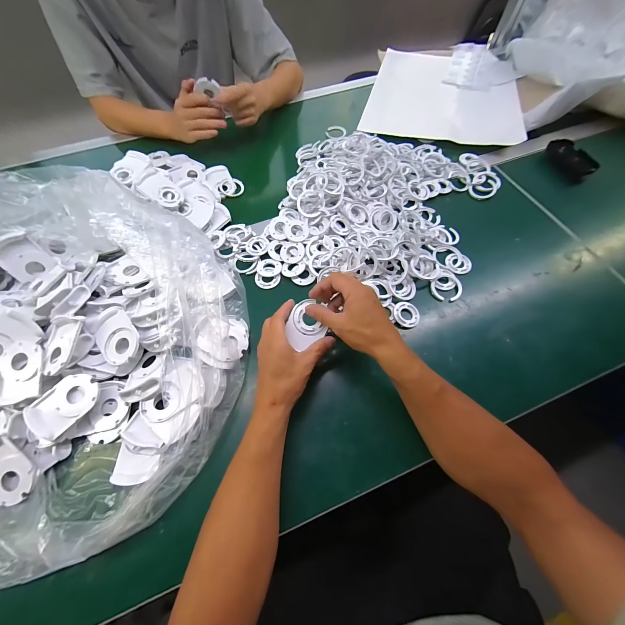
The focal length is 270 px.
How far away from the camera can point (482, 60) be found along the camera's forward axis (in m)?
0.840

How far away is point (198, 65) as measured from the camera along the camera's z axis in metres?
0.695

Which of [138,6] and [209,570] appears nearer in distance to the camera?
[209,570]

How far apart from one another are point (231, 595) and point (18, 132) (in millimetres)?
2535

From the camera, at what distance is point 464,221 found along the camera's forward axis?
1.776ft

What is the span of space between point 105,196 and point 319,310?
0.367 meters

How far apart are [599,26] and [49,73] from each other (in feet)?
8.276

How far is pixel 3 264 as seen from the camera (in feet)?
1.413

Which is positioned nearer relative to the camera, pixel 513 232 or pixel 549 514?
pixel 549 514

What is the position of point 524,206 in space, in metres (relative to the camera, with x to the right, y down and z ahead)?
(0.423, -0.212, 0.536)

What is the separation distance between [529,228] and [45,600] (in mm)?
883

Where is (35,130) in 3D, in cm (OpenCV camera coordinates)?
(-171.4, -112.9, 166.2)

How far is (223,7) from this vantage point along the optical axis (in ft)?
2.052

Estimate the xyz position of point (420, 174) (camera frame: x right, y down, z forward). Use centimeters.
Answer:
(23.3, -29.9, 58.3)

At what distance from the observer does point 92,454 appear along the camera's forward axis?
14.00 inches

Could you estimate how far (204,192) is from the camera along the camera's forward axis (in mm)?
543

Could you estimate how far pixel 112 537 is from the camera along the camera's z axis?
0.298 m

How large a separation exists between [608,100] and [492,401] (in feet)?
2.713

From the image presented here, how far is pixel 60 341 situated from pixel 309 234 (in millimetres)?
412

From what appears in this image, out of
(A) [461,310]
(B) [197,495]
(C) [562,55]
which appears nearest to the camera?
(B) [197,495]

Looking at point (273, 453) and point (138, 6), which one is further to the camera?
point (138, 6)

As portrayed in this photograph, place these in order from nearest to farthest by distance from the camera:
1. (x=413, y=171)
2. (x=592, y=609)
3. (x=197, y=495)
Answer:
(x=592, y=609) < (x=197, y=495) < (x=413, y=171)

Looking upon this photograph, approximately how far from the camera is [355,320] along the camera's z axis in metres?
0.325
